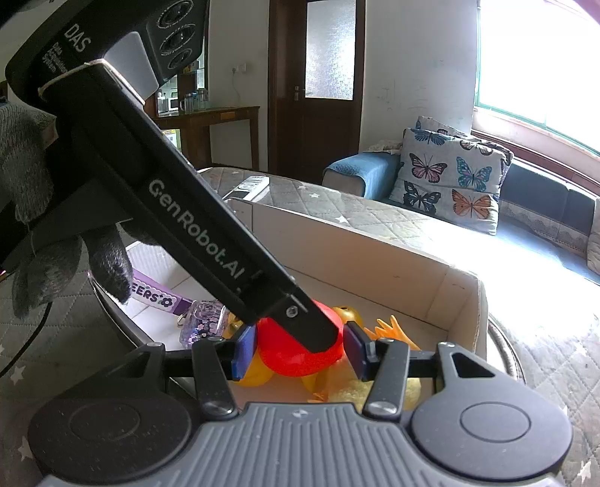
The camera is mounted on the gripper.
what depth is the glittery keychain at
(in mm)
Answer: 192 mm from the camera.
At what distance from the camera does the purple strap appear in mm?
Answer: 210 mm from the camera.
At which pixel can you see any box wall, and how far away, in mm?
Answer: (375, 251), 250 mm
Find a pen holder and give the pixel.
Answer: There isn't a pen holder in this view.
Estimate depth: point (525, 159). (in mm)
Answer: Roughly 1344 mm.
